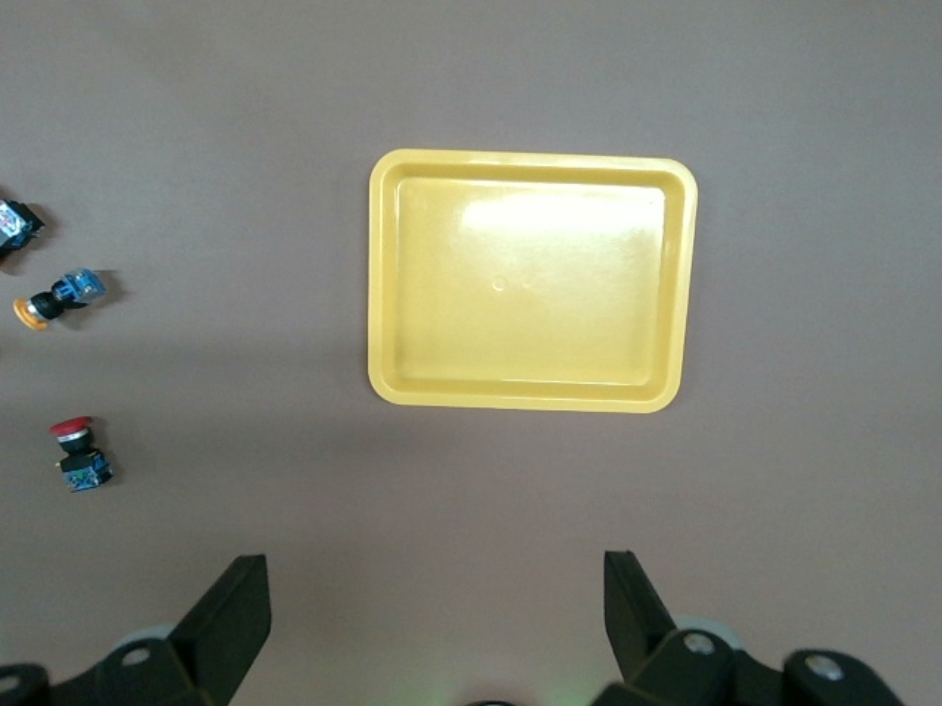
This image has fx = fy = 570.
**Question:** Estimate the yellow tray's real width, not how big it looks in the image. [cm]
**Answer:** About 33.1 cm

**Question:** how far apart the red cap at (66, 427) and the yellow tray at (532, 272)
[cm]
**Answer:** About 54.3 cm

